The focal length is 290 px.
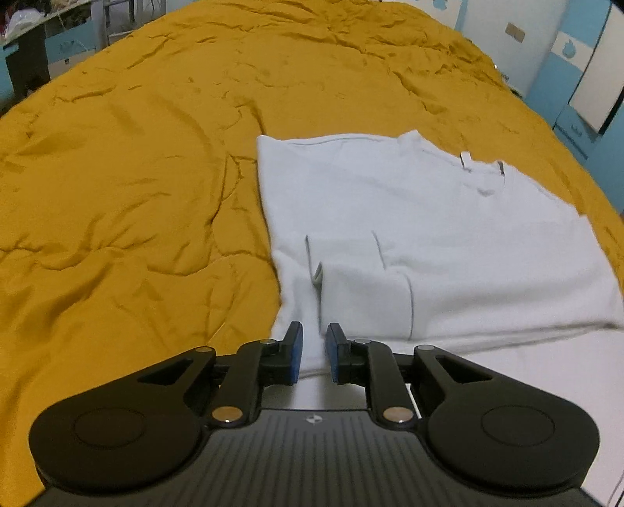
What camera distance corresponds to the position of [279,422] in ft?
0.192

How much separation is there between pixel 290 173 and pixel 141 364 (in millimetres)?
192

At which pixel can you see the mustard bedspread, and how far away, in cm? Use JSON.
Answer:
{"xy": [117, 195], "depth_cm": 20.1}

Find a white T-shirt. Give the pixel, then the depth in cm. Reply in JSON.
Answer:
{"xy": [429, 242], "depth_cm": 22.8}

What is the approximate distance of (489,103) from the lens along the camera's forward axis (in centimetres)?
58.1

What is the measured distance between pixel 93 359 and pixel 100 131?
0.275 meters

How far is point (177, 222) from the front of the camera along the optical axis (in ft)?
0.664

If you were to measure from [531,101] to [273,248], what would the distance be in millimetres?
2347

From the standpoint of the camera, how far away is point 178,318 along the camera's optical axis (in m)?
0.161

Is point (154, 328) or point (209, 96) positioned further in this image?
point (209, 96)

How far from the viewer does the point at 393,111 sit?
39.0cm

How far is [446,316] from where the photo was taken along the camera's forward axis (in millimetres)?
169

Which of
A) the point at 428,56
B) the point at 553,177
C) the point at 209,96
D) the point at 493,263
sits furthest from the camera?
the point at 428,56

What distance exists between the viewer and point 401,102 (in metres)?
0.427

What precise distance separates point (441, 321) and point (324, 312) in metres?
0.076

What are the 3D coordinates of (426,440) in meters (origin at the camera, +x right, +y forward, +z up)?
(0.025, 0.051, -0.040)

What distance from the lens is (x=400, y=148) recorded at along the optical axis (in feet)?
1.031

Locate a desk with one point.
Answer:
(23, 43)

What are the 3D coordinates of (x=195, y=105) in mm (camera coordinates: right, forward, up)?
(-150, 307, 196)
